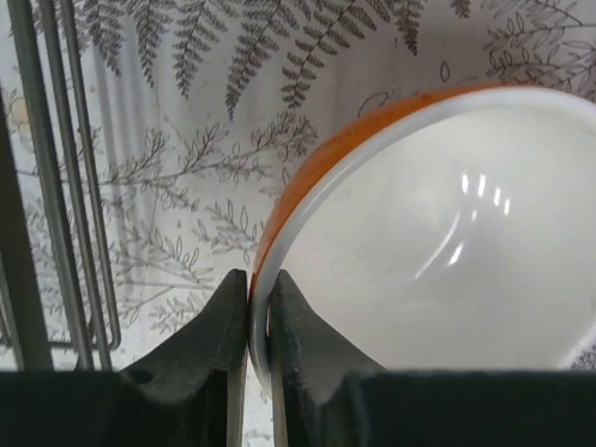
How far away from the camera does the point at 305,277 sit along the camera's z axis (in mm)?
169

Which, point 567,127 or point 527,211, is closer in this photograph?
point 567,127

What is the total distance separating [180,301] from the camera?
21.9 cm

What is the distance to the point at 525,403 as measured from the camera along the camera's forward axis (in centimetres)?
3.4

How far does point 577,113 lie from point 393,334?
0.088 metres

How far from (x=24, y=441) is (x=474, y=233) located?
16.6 centimetres

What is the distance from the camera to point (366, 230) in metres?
0.176

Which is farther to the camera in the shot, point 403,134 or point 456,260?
point 456,260

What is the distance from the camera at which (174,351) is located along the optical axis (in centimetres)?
8.6

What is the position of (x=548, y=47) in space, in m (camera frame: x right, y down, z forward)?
(0.083, -0.059, 0.177)

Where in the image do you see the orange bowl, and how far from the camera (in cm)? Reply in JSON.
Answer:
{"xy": [456, 236], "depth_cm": 17.9}

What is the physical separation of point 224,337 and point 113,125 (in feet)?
0.408

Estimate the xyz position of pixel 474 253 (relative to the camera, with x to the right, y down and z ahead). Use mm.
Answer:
(59, 10, 180)

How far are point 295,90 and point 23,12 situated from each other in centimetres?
9.9

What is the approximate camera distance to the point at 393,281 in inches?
7.13

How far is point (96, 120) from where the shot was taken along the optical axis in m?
0.188

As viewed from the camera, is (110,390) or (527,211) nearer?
(110,390)

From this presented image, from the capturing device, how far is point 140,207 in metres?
0.202
